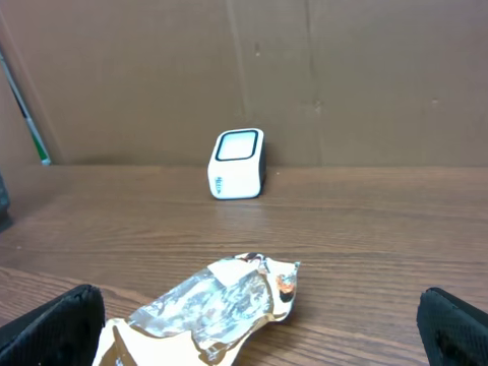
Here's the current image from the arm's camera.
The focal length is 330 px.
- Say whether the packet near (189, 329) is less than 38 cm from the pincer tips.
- Yes
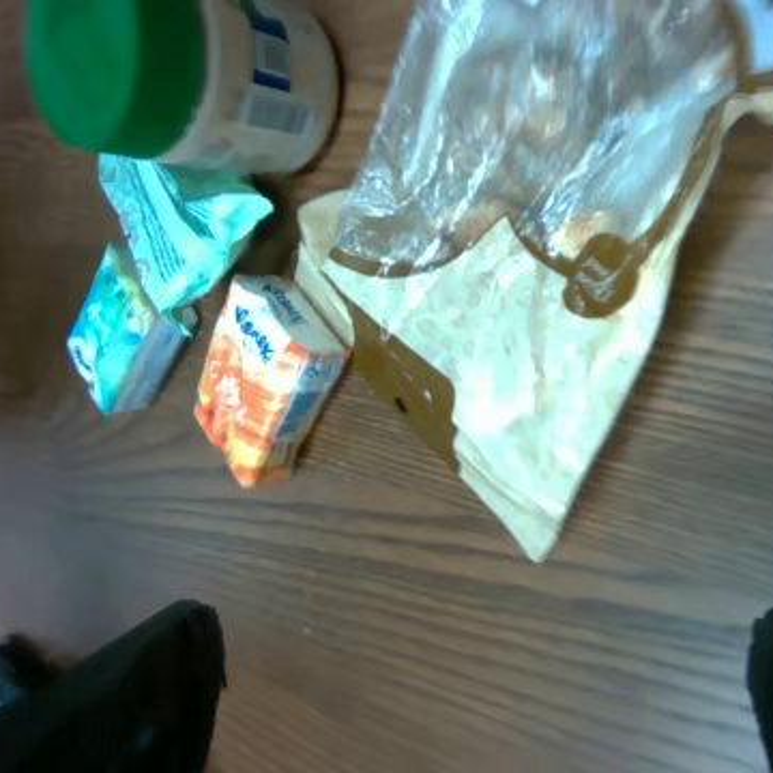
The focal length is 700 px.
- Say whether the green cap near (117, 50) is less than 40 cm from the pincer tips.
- Yes
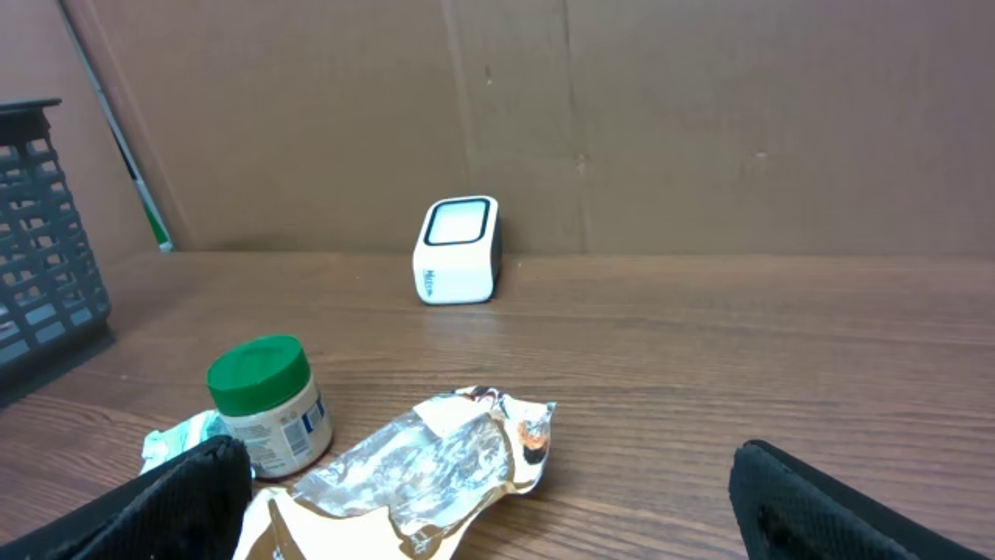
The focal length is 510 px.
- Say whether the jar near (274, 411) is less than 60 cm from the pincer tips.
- Yes
